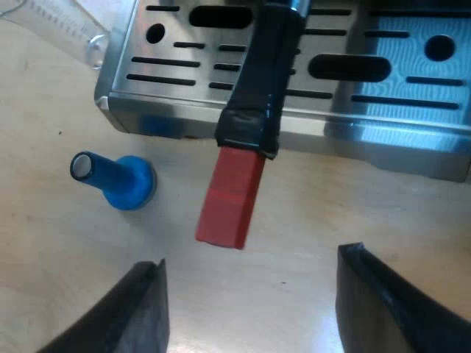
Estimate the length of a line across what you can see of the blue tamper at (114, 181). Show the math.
Physical size ≈ 7.3 cm
Endpoints: (73, 177), (154, 185)
Apparent size = √((154 − 73)² + (185 − 177)²) = 81 px
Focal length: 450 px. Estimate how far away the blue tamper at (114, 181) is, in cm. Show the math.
Depth = focal length × physical size ÷ apparent size = 450 × 7.3 ÷ 81 = 40.6 cm
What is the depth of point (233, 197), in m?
0.212
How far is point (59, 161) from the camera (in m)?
0.465
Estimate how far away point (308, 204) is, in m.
0.363
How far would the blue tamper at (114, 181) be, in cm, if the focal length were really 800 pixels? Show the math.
Depth = focal length × physical size ÷ apparent size = 800 × 7.3 ÷ 81 = 72.1 cm
